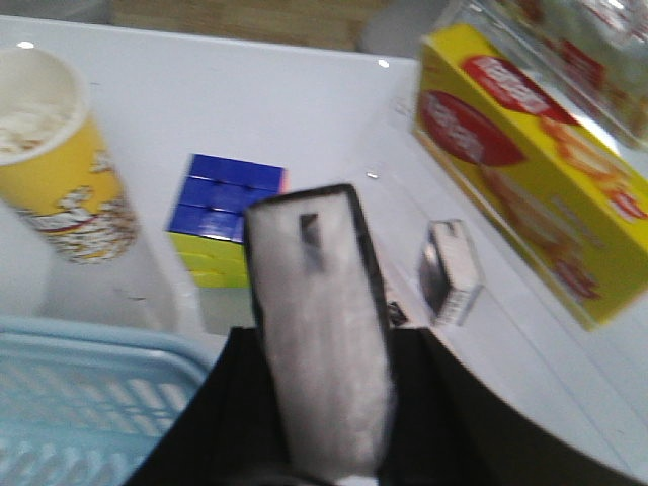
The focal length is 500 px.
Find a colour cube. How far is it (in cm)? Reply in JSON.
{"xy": [221, 186], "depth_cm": 44.0}
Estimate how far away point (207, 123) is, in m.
0.604
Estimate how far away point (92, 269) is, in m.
0.493
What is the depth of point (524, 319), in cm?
48.4
